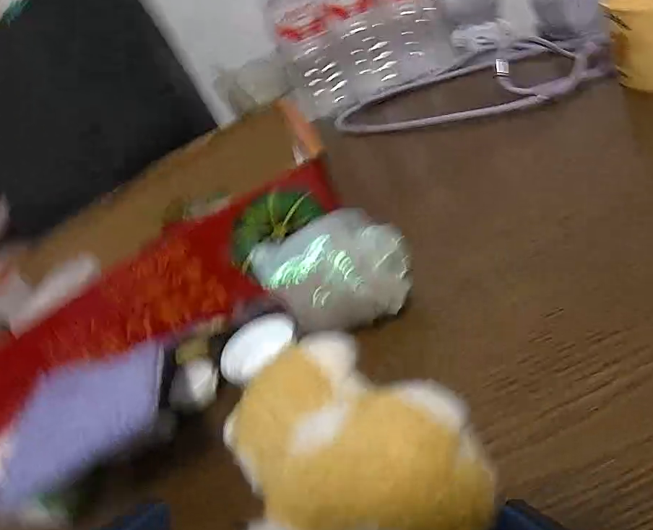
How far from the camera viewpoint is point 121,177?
0.58 meters

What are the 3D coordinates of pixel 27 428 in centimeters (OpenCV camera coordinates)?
(-15.3, 7.6, 23.4)

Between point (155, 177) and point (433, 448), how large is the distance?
443mm

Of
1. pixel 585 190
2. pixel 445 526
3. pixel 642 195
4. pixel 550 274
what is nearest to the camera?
pixel 445 526

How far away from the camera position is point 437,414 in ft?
0.43

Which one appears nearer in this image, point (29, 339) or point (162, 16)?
point (29, 339)

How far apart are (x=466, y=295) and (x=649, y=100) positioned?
0.893 ft

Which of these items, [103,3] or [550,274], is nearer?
[550,274]

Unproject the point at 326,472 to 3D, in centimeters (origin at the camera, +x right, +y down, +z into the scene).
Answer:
(0.0, 5.0, 12.4)

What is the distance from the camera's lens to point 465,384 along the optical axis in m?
0.21

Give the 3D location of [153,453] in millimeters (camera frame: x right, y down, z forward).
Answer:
(-91, 95, 257)

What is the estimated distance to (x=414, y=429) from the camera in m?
0.13

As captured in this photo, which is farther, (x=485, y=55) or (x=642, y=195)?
(x=485, y=55)

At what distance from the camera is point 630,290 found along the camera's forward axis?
0.21 metres

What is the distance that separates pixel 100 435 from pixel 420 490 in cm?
14.2

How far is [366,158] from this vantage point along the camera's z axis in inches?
18.75

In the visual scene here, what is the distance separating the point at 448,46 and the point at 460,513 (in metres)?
0.62

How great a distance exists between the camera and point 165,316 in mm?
318

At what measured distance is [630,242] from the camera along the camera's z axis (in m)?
0.24

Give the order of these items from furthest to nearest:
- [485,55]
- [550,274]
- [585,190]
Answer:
1. [485,55]
2. [585,190]
3. [550,274]

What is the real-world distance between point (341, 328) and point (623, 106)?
11.99 inches

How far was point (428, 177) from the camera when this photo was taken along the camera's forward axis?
1.277 ft

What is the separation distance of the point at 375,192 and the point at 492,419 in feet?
0.79
